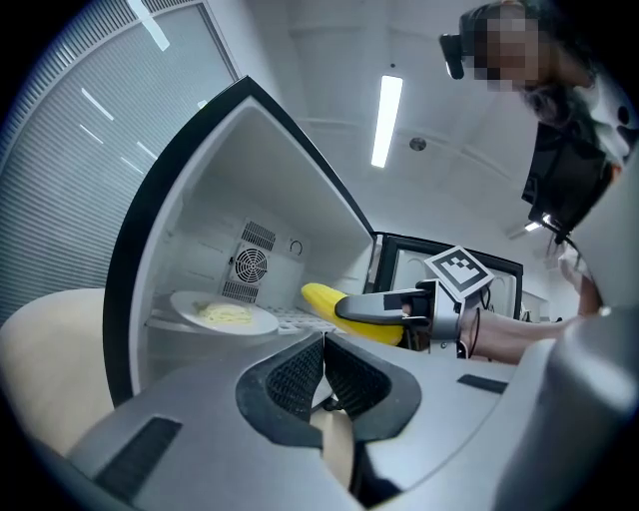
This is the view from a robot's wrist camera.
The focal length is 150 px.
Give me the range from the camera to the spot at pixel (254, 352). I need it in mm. 73 mm.
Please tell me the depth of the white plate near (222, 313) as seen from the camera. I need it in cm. 16.0 cm.
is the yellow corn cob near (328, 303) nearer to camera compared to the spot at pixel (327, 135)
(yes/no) Yes.
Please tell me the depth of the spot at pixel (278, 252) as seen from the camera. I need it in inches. 15.6 in.
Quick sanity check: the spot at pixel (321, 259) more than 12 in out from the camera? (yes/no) Yes.
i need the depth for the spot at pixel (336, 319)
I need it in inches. 6.9 in.
